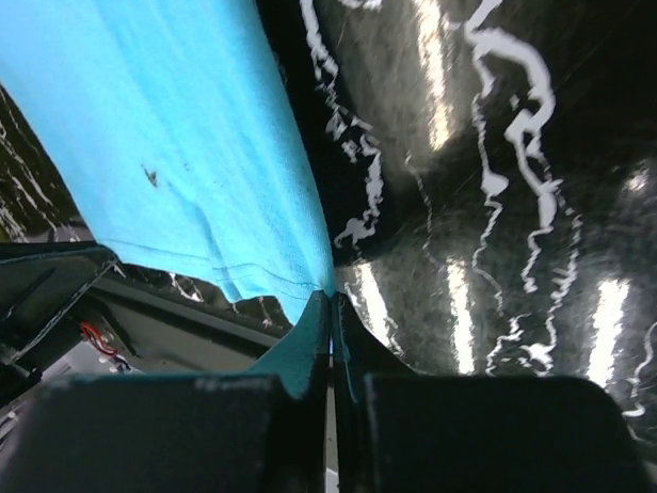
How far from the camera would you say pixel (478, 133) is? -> 4.5 in
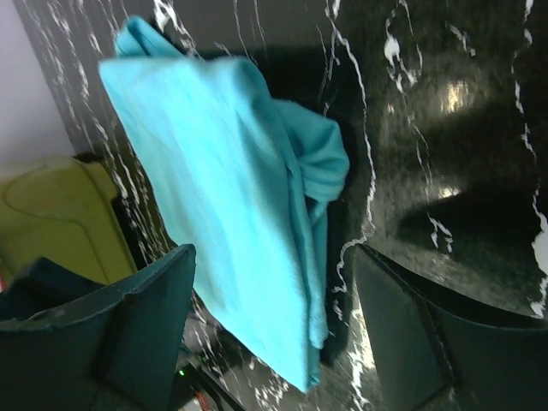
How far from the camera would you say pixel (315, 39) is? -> 5.6 in
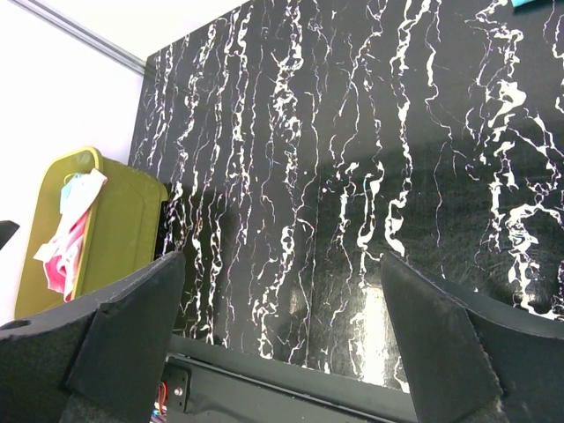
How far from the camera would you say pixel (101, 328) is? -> 3.2 in
